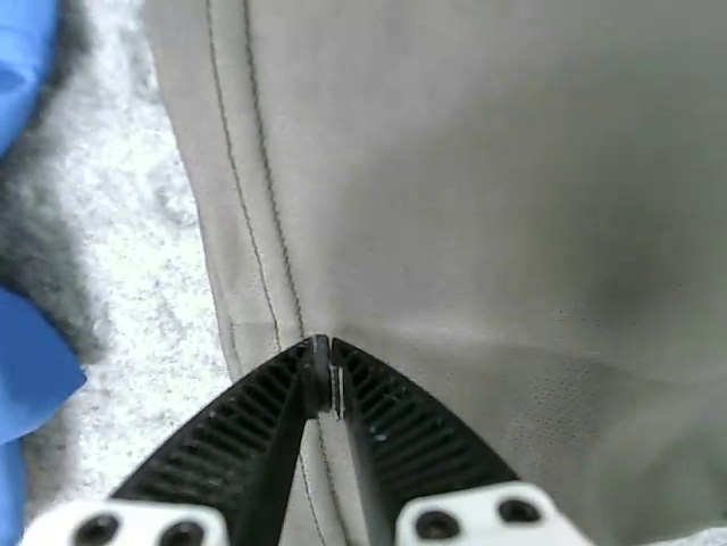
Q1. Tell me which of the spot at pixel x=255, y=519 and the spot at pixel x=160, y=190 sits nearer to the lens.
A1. the spot at pixel x=255, y=519

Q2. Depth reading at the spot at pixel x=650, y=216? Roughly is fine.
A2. 5 in

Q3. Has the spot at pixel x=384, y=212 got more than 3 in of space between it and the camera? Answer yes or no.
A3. yes

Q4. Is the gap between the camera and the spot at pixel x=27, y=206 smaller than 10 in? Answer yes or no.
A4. yes

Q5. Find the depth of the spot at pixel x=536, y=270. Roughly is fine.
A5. 5 in

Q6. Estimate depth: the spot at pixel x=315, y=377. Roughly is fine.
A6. 5 in

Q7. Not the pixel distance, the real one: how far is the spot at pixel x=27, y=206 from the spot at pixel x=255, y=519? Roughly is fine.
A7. 4 in

